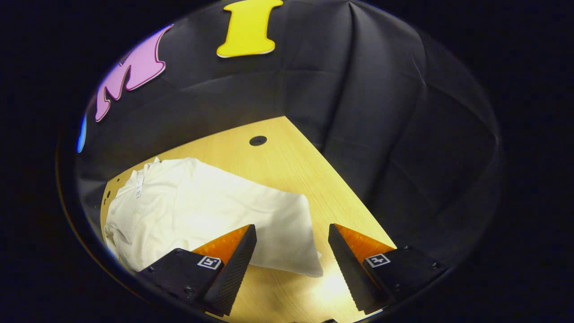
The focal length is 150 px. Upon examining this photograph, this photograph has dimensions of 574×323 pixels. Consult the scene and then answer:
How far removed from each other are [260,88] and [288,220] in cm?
44.1

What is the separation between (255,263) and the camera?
0.171 m

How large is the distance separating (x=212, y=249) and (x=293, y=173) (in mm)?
251

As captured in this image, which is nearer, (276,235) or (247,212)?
(276,235)

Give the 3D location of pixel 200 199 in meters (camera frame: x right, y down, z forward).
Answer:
(-0.190, 0.084, 0.264)

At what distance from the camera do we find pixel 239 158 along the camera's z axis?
370mm

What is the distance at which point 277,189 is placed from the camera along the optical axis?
0.290 m

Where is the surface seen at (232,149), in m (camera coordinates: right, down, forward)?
(-0.164, -0.053, 0.403)

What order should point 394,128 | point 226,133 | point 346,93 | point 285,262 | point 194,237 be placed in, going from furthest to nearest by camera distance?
point 226,133 → point 346,93 → point 394,128 → point 194,237 → point 285,262

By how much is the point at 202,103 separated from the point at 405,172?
0.713 m

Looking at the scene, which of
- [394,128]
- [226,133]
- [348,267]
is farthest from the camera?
[226,133]

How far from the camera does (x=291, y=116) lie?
21.42 inches

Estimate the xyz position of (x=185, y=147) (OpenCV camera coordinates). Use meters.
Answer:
(-0.379, -0.073, 0.432)

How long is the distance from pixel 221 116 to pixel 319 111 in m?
0.356

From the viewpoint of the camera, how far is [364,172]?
525 mm

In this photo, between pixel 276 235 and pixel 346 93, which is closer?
pixel 276 235

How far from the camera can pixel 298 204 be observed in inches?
9.52

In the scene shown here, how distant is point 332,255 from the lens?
0.589 feet

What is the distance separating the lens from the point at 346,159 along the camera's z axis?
0.546 meters

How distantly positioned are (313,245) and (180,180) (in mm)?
352

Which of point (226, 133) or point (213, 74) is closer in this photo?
point (213, 74)

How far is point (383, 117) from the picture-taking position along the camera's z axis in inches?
14.50

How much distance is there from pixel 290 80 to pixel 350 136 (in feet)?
1.021
